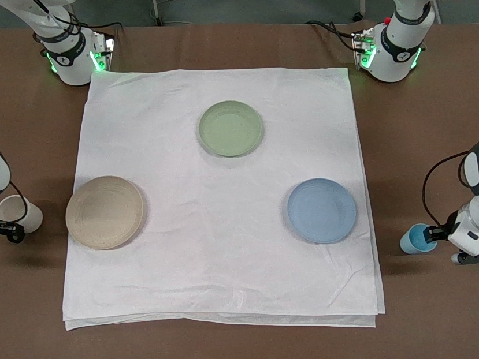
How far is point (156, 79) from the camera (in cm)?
127.4
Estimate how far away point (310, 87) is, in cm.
127.3
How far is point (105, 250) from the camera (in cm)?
107.8
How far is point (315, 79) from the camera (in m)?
1.28
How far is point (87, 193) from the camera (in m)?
1.14
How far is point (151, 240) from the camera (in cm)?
108.7
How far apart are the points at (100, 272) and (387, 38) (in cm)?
109.0
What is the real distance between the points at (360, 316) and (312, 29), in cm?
98.5
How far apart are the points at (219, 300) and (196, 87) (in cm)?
69.7
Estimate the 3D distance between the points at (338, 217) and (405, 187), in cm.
23.4
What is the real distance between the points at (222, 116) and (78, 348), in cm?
79.2
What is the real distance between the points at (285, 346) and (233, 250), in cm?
28.8
